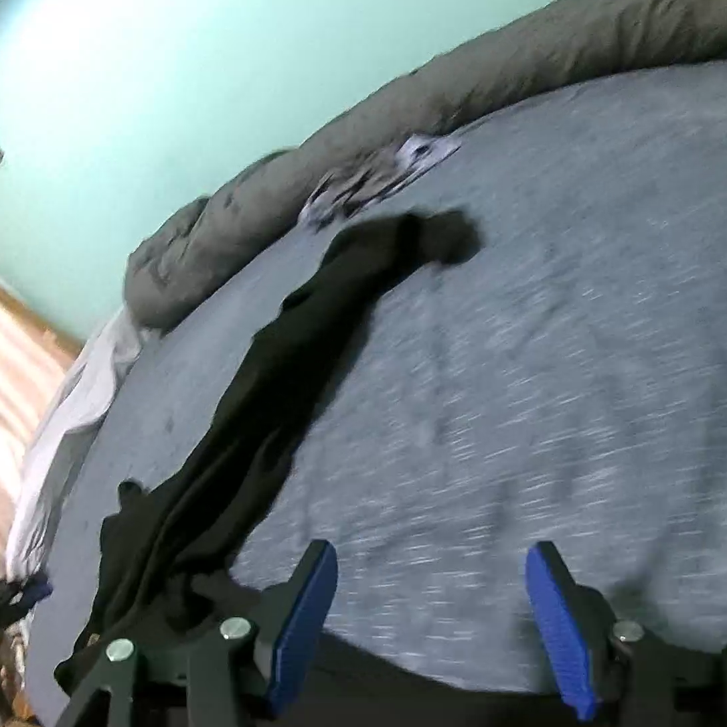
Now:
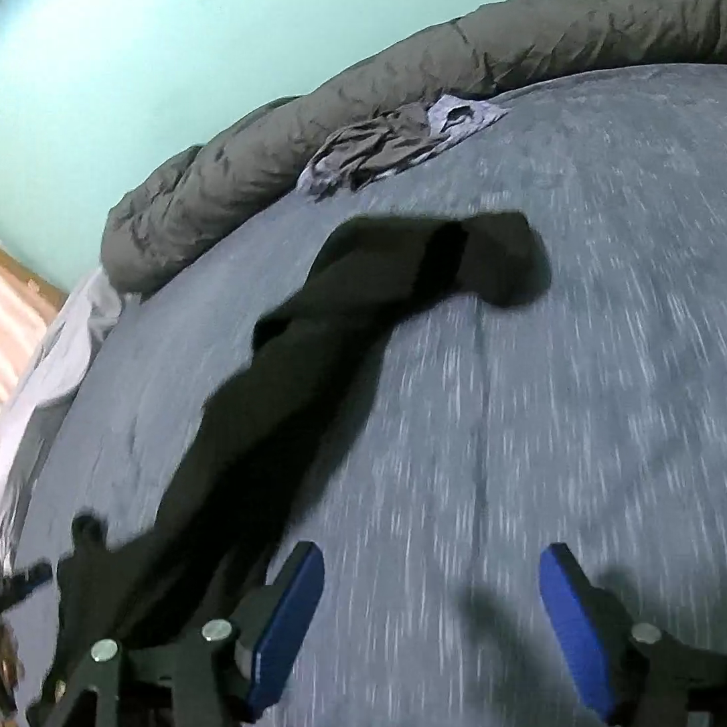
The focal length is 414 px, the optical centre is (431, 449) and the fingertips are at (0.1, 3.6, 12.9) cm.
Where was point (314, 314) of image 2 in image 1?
[322, 289]
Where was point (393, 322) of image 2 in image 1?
[378, 290]
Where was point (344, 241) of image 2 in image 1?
[340, 243]
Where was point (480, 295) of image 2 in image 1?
[436, 259]
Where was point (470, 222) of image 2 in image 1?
[424, 215]
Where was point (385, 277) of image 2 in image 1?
[370, 259]
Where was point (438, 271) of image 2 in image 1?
[406, 251]
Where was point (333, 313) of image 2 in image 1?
[335, 286]
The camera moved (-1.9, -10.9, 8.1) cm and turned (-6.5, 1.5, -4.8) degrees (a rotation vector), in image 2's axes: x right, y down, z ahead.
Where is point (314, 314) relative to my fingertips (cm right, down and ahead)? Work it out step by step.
Same point in image 1: (322, 289)
Lens distortion: too large to triangulate
Estimated depth: about 25.4 cm
Right of the camera: about -7.7 cm
Down from the camera: about -8.9 cm
From the fingertips = (right, down, depth) - fingertips = (-7.7, -8.9, 25.4) - (0.1, 3.6, 12.9) = (-7.8, -12.5, 12.5) cm
If I closed now, would that point be between the fingertips? no
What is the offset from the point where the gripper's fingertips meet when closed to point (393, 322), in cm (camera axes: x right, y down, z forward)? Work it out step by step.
Same point in image 1: (378, 290)
Lens distortion: too large to triangulate
Estimated depth: about 27.6 cm
Right of the camera: about -2.6 cm
Down from the camera: about -8.8 cm
From the fingertips = (right, down, depth) - fingertips = (-2.6, -8.8, 27.6) - (0.1, 3.6, 12.9) = (-2.7, -12.4, 14.7) cm
If I closed now, would that point be between the fingertips? no
